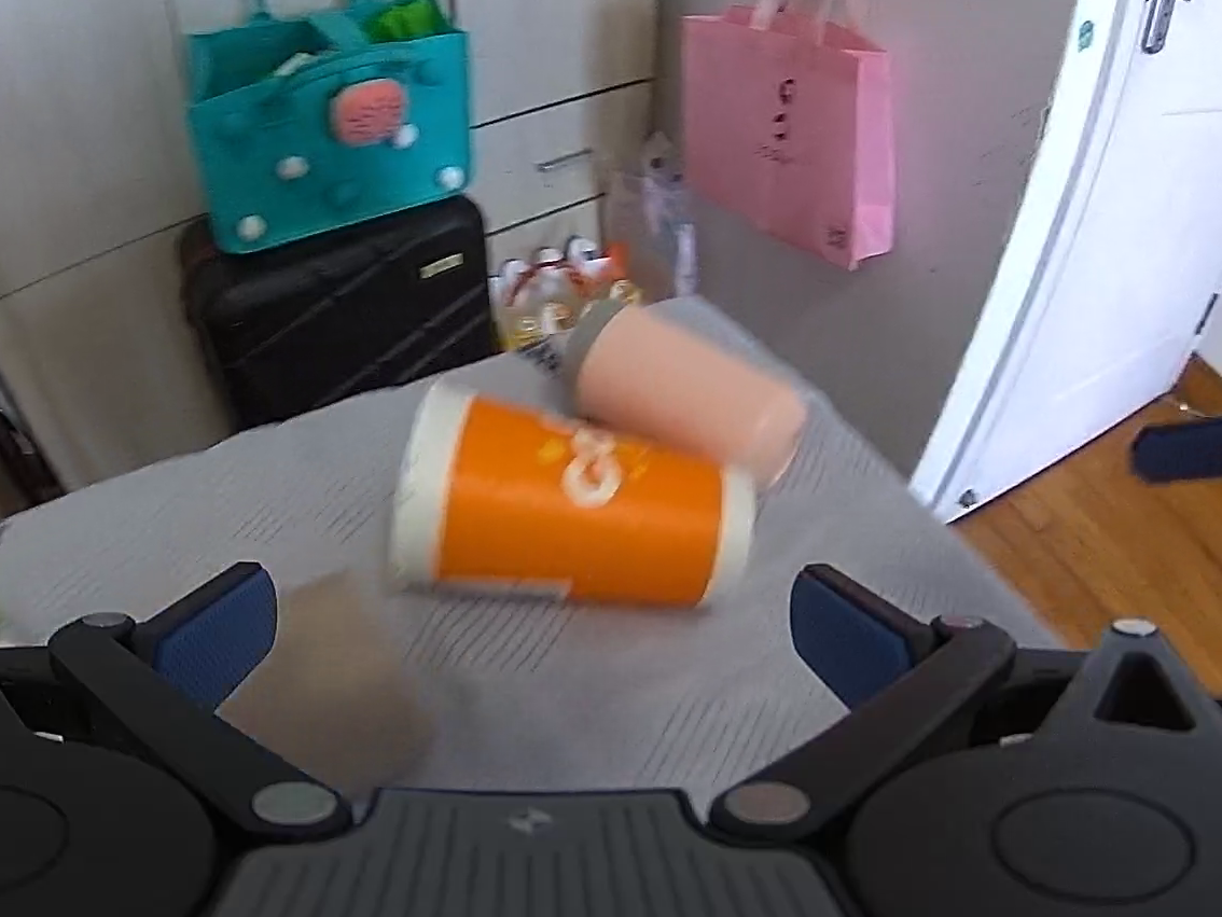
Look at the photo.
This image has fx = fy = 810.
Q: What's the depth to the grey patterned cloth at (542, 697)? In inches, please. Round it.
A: about 12 inches
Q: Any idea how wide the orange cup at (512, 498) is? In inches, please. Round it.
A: about 3 inches
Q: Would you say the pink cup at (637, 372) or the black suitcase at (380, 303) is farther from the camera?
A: the black suitcase
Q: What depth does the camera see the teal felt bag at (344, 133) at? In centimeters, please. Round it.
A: about 75 centimeters
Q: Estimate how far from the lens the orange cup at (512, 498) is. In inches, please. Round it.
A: about 12 inches
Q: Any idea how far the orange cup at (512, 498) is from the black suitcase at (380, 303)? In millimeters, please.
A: about 628 millimeters
